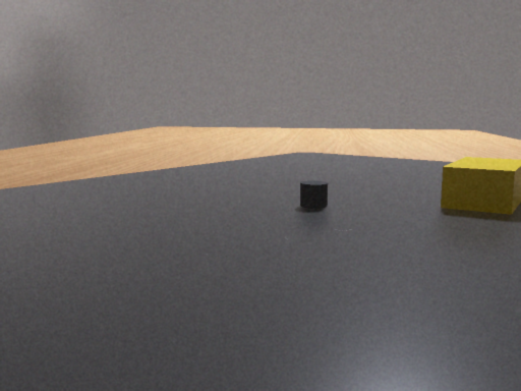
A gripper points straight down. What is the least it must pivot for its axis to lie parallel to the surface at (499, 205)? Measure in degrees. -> 0
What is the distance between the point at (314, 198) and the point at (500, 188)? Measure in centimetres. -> 10
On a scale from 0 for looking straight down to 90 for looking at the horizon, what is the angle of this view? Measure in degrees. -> 81
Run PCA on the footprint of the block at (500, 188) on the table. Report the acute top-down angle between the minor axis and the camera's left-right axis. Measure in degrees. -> 30
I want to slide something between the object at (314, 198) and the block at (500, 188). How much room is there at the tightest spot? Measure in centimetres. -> 6
